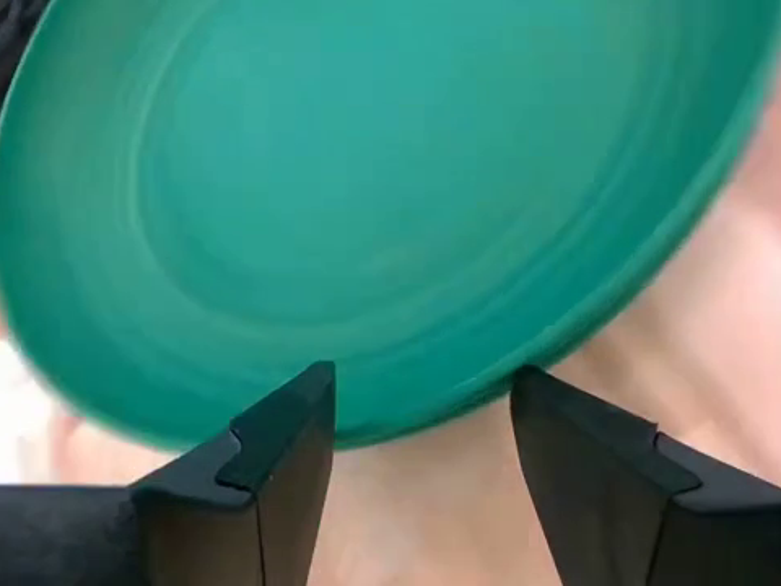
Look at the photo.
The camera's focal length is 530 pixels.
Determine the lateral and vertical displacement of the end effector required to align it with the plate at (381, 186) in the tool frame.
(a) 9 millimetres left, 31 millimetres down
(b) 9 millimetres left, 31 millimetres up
b
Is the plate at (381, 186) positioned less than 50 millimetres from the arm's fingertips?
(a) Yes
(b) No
b
